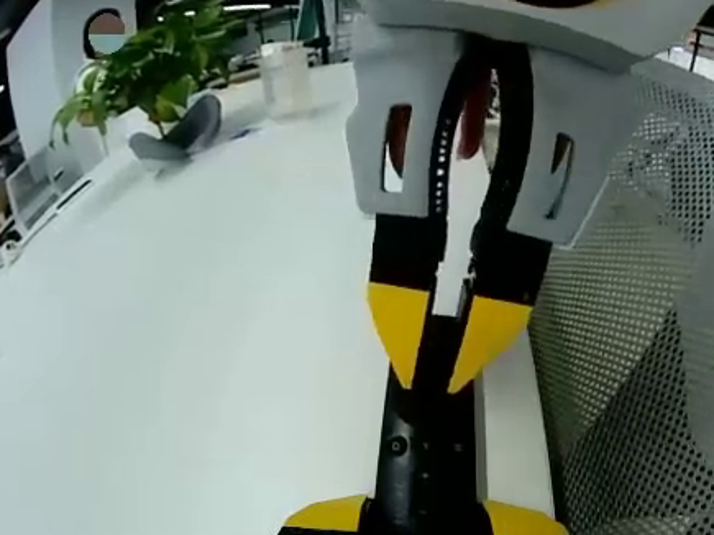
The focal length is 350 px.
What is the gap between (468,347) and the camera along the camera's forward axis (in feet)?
0.357

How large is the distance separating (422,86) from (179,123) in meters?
0.606

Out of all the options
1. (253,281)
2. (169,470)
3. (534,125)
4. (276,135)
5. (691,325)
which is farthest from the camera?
(276,135)

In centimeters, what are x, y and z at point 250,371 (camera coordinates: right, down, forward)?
(-5.9, 5.3, 17.5)

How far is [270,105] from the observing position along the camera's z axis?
0.544 meters

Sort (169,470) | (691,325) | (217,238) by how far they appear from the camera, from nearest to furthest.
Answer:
(691,325)
(169,470)
(217,238)

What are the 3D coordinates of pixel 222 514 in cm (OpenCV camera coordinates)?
(-6.7, 10.3, 11.7)

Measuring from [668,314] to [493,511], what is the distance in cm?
13.2

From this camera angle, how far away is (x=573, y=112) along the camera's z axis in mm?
76

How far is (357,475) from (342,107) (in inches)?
23.52

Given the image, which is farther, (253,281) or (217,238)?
(217,238)

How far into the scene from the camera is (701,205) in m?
0.104

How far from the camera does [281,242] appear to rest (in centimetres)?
26.5

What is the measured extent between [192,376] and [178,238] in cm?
17.6

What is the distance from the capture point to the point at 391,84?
0.089 m

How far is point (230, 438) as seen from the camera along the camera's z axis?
14.6 centimetres

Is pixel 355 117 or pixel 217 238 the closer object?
pixel 355 117

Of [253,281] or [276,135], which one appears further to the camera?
[276,135]

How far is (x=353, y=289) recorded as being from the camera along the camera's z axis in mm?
210

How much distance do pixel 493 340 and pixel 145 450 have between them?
0.606 ft

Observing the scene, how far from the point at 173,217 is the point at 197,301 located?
0.567 feet

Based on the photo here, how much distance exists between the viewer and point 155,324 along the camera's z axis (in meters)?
0.220

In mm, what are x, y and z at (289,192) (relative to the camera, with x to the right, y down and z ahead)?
(-67, -73, 330)
